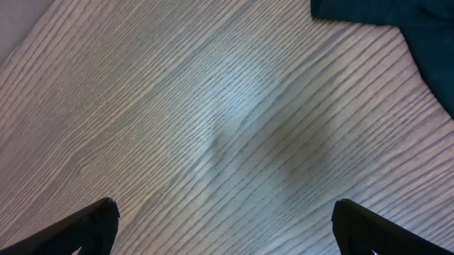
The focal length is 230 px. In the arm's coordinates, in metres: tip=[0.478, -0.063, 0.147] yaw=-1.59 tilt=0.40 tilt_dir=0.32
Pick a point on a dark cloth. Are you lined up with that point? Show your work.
Dark cloth: at (423, 17)
Going straight down, the gripper lands at: (246, 151)
Error right in the picture ≈ 0.161 m
Error up in the picture ≈ 0.129 m
Picture right, in the arm's axes = (cos(yaw), sin(yaw)) = (cos(-1.59), sin(-1.59)) = (-0.019, -1.000)
Picture up, in the arm's axes = (-sin(yaw), cos(yaw)) = (1.000, -0.019)
Move = error right * picture right + error up * picture up = 0.161 * (-0.019, -1.000) + 0.129 * (1.000, -0.019) = (0.126, -0.163) m
Goal = tip + move = (0.478, -0.063) + (0.126, -0.163) = (0.604, -0.226) m
Distance to move = sqrt(0.126^2 + (-0.163)^2) = 0.206 m
Lined up (within 0.02 m)? 0.206 >= 0.02, so no
